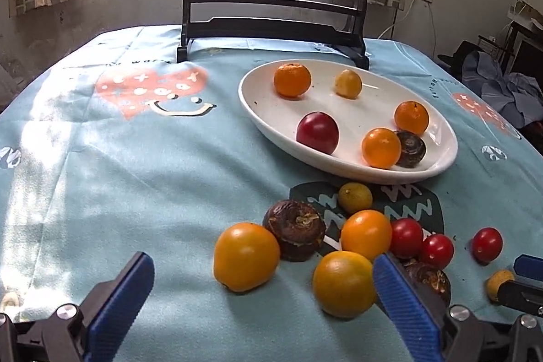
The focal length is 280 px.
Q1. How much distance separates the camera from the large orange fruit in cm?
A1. 14.9

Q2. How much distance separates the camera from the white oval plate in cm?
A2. 31.7

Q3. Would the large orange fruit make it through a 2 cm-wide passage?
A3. no

